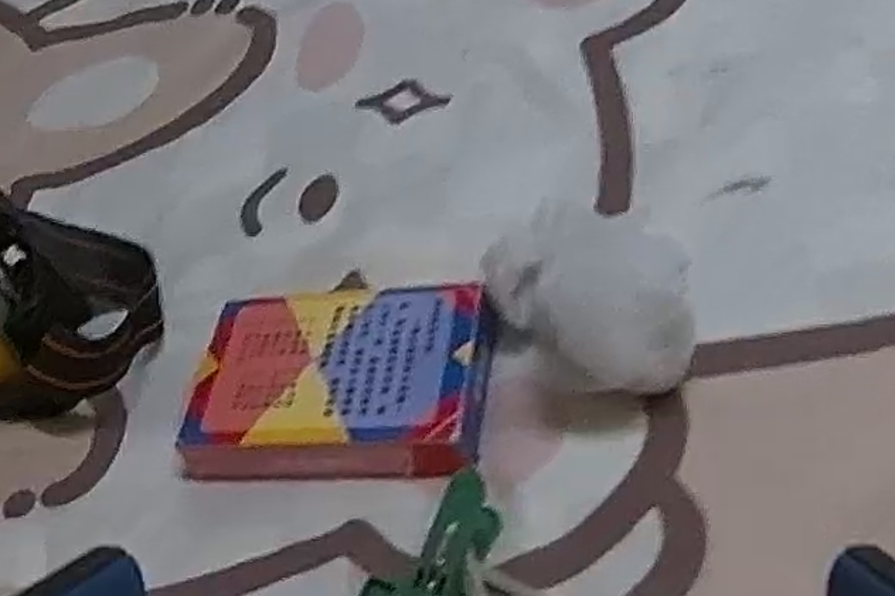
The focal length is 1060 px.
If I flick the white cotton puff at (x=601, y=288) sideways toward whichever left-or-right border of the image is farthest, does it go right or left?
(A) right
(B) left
(B)
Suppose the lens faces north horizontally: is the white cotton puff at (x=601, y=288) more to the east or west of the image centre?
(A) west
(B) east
(B)
